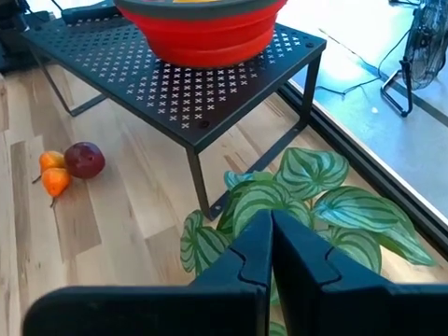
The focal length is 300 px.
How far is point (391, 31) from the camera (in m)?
2.345
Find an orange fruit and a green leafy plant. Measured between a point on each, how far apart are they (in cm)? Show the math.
Orange fruit: pixel (56, 178), depth ≈ 38.0 cm
Green leafy plant: pixel (358, 220), depth ≈ 20.6 cm
Gap across the image ≈ 31.7 cm
Depth gap = 38.0 - 20.6 = 17.4 cm
Distance = sqrt(gap across the image^2 + depth gap^2) = sqrt(31.7^2 + 17.4^2) = 36.2 cm
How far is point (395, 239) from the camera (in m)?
0.203
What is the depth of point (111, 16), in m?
0.411
